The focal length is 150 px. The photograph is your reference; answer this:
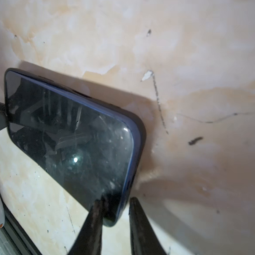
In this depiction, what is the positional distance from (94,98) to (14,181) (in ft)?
0.577

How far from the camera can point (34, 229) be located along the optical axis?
184mm

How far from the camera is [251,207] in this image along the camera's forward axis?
2.94 inches

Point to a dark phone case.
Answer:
[140,133]

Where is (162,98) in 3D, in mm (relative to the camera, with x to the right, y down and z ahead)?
(19, -15, 83)

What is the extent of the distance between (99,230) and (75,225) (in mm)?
83

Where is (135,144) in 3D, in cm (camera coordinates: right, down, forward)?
(0.4, 0.8, 7.7)

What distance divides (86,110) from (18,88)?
0.081 m

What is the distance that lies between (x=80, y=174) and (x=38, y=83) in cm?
7.1

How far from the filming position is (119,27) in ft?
0.282

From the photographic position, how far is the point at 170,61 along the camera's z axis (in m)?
0.078

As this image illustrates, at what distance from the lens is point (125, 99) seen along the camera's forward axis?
93mm

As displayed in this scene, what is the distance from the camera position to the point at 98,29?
9.2 cm

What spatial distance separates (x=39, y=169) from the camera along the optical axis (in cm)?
15.5

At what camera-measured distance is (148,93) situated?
86mm

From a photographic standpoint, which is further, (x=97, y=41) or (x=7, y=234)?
(x=7, y=234)

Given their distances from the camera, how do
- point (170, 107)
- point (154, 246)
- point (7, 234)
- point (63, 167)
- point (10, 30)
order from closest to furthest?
point (154, 246) → point (170, 107) → point (63, 167) → point (10, 30) → point (7, 234)

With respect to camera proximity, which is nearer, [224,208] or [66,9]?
[224,208]
